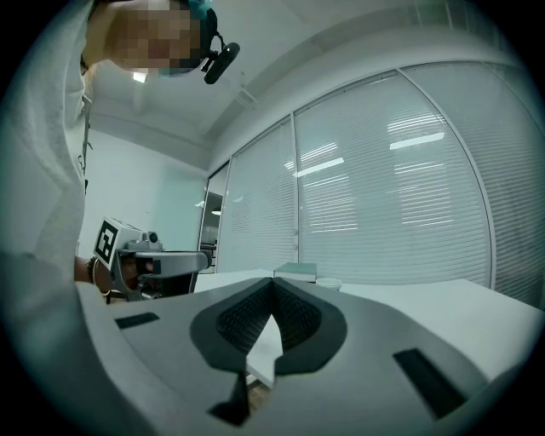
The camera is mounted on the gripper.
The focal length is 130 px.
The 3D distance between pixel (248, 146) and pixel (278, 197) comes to 98 centimetres.
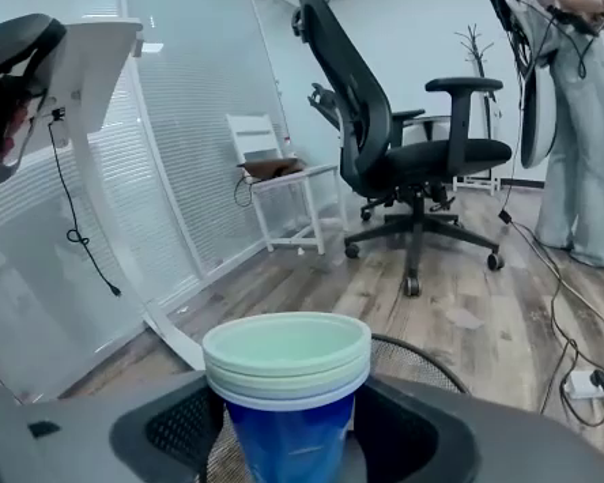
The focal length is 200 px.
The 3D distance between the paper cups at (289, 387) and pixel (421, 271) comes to 83 centimetres.
